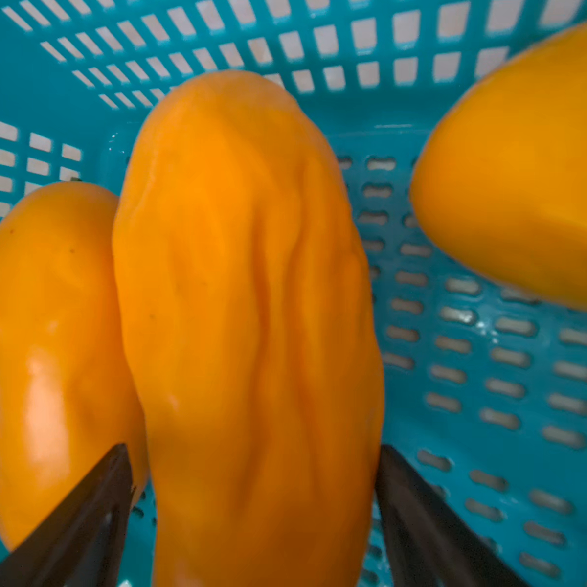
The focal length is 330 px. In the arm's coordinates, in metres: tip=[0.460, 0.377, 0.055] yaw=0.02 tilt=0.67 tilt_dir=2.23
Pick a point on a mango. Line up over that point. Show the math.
Mango: pixel (244, 304)
Where the gripper would land: (259, 468)
Offset right in the image ~ 0.009 m (measured in the arm's xy plane; from this camera angle, the point appears left of the landing spot)
Offset up in the image ~ 0.045 m
Image right, in the arm's axes = (cos(yaw), sin(yaw)) = (cos(0.02), sin(0.02)) = (1.000, 0.020)
Image up, in the arm's axes = (-sin(yaw), cos(yaw)) = (-0.020, 1.000)
Move = offset right * image right + offset up * image up = 0.009 * (1.000, 0.020) + 0.045 * (-0.020, 1.000) = (0.008, 0.045) m
Target = tip + move = (0.460, 0.377) + (0.008, 0.045) = (0.468, 0.422) m
Length of the move = sqrt(0.008**2 + 0.045**2) = 0.046 m
Lined up before moving (within 0.02 m)? 0.046 >= 0.02, so no
